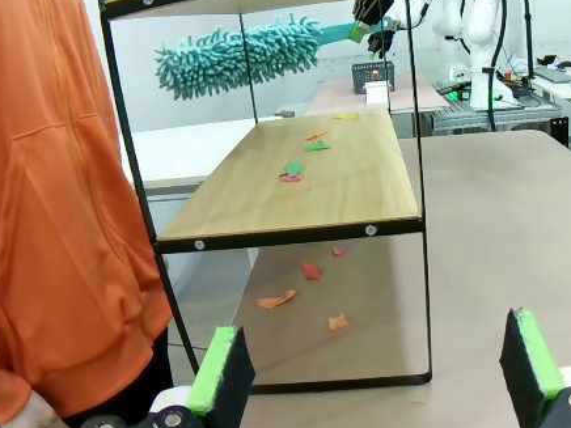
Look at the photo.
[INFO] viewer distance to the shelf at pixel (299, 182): 42.3 centimeters.
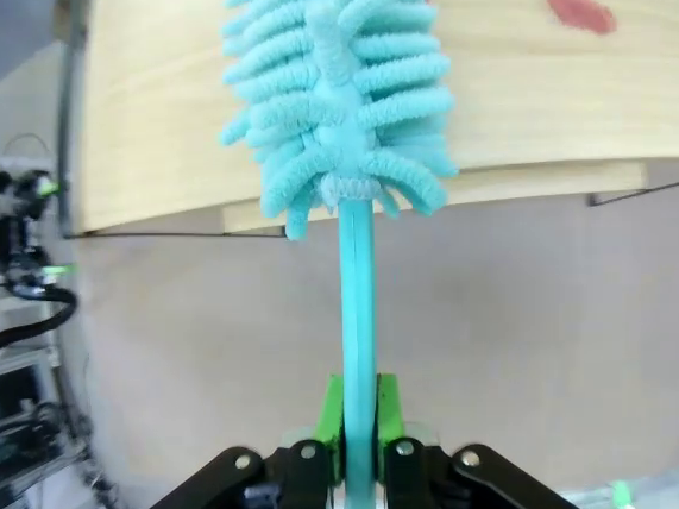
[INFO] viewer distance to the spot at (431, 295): 52.1 centimeters.
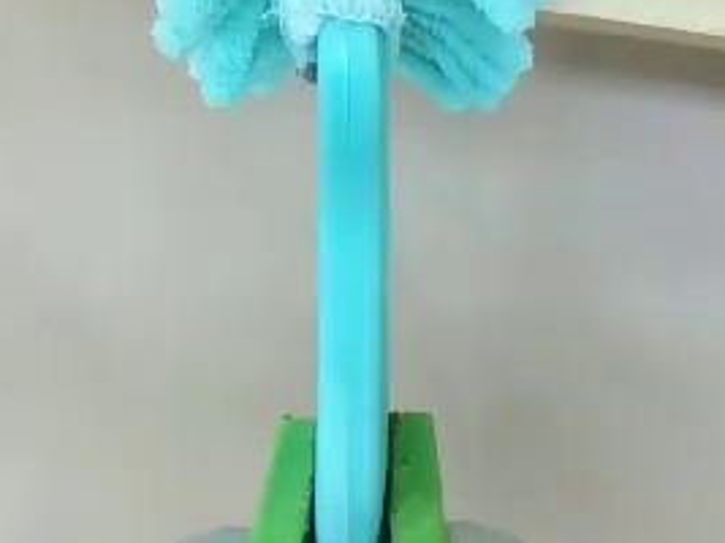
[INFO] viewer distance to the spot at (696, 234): 38.0 centimeters.
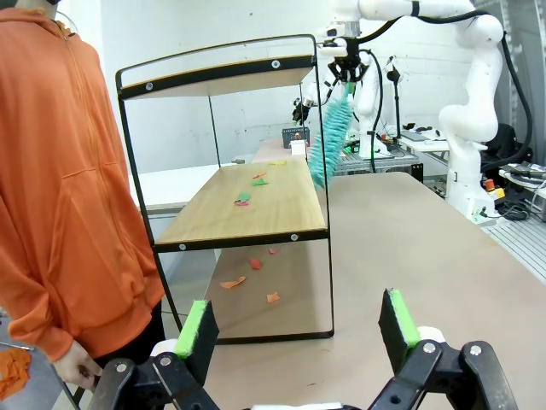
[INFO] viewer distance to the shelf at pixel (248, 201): 44.4 centimeters.
